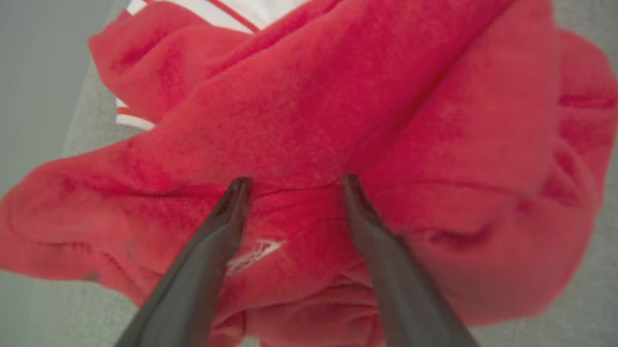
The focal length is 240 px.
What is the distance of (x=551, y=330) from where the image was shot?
0.325 ft

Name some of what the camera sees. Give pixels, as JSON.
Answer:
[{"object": "small white logo", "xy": [253, 253]}]
